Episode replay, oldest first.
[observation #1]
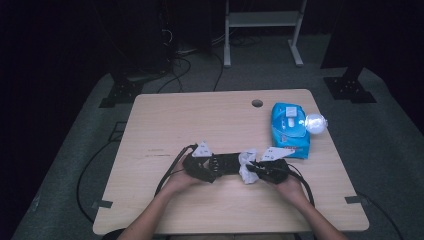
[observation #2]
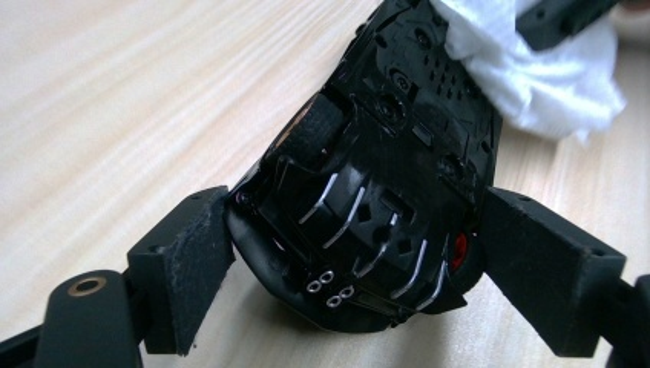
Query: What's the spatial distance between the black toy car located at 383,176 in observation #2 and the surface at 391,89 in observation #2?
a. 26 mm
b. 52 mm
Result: a.
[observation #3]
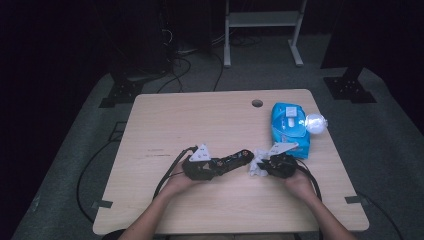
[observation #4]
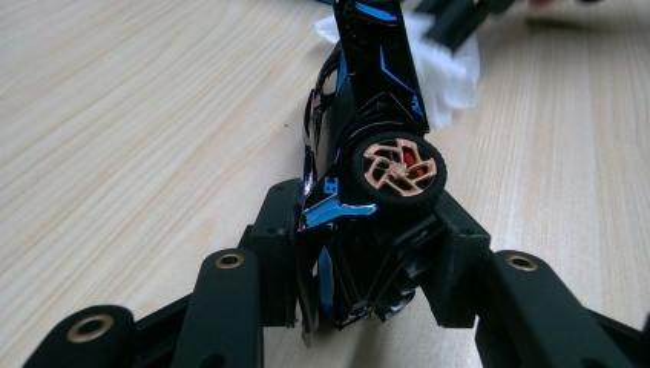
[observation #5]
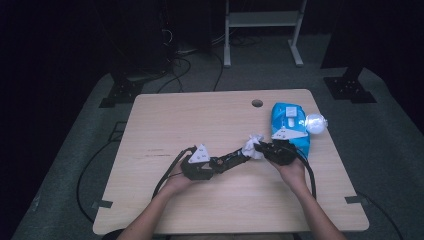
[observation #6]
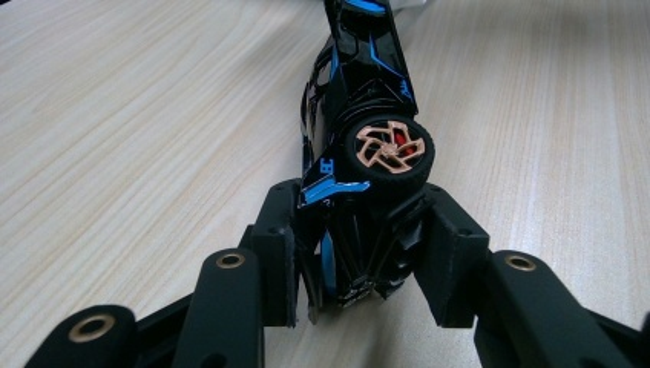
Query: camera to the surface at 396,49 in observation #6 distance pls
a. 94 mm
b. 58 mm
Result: a.
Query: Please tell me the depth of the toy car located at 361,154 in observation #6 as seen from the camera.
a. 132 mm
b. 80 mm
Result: b.
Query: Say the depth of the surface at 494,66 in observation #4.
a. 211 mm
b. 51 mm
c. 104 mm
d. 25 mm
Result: a.
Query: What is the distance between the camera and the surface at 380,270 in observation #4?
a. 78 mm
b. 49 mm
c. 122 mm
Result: a.
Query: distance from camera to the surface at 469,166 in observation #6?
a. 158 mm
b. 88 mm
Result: a.
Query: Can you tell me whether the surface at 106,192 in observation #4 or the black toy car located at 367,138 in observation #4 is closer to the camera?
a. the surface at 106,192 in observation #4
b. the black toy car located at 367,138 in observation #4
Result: b.
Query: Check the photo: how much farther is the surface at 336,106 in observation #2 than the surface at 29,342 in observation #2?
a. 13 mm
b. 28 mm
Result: b.
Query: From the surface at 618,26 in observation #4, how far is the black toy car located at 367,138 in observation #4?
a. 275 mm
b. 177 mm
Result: a.
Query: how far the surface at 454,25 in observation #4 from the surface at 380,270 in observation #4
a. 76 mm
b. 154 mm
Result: b.
